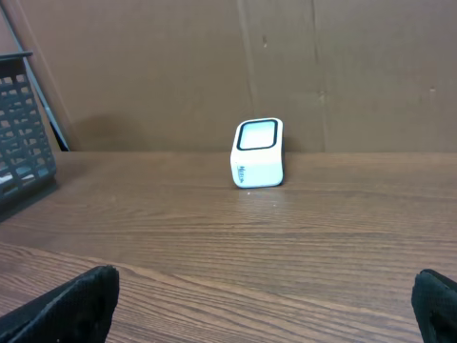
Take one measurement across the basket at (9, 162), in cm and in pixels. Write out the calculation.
Actual size ≈ 26.5 cm
Edge pixels: (10, 54), (10, 198)
Apparent size = 198 - 54 = 144 px
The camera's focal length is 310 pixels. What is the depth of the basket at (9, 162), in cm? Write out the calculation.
Distance = focal length · actual size / apparent size = 310 · 26.5 / 144 = 57.0 cm
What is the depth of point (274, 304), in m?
0.32
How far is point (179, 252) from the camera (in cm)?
41.2
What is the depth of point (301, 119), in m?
0.64
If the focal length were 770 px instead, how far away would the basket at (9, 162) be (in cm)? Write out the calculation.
Distance = focal length · actual size / apparent size = 770 · 26.5 / 144 = 141.7 cm
